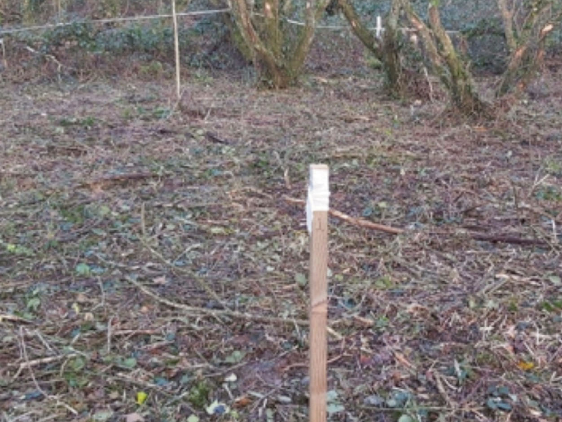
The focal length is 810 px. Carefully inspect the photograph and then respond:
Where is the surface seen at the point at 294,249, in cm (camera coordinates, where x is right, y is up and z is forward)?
(7, -20, 421)

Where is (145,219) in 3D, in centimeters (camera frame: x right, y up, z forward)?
(-78, -5, 473)

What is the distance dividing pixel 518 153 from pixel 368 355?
379cm

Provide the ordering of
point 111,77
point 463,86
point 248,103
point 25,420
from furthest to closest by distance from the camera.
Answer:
point 111,77 > point 248,103 > point 463,86 > point 25,420

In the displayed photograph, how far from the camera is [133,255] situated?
164 inches

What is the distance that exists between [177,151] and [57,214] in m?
1.75

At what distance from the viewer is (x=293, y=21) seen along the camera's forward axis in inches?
438

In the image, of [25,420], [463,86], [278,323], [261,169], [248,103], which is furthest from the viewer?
[248,103]

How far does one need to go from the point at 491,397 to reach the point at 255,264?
157cm

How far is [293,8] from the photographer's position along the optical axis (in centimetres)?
1208

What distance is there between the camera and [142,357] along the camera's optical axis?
10.3 feet

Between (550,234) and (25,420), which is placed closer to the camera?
(25,420)

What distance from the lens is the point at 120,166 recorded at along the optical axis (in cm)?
601

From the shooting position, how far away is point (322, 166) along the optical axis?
2.05m

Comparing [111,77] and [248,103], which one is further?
[111,77]

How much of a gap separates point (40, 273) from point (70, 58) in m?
8.02

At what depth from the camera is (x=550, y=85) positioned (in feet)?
33.1

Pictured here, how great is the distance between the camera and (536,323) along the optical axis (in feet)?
10.8

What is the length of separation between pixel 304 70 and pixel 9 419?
31.3ft

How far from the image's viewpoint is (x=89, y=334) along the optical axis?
332cm

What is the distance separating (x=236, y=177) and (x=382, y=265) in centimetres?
194

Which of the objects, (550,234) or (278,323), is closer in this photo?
(278,323)

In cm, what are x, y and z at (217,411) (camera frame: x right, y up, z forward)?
(-22, -68, 279)
